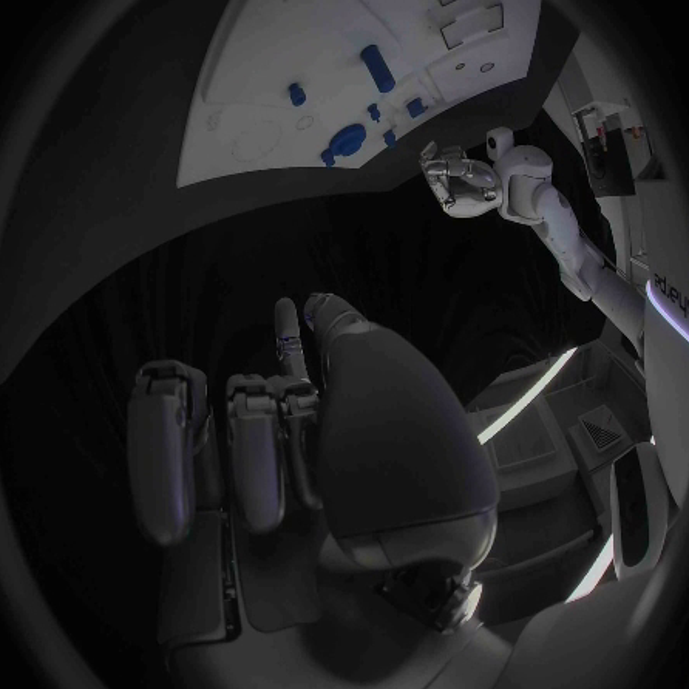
the spot at (218, 156) camera range: 7 inches
the spot at (266, 128) camera range: 7 inches
the spot at (312, 124) camera range: 8 inches
the spot at (172, 183) camera range: 6 inches
the spot at (268, 183) camera range: 12 inches
the spot at (203, 213) camera range: 11 inches
straight-line distance the spot at (218, 156) to the spot at (203, 213): 5 inches
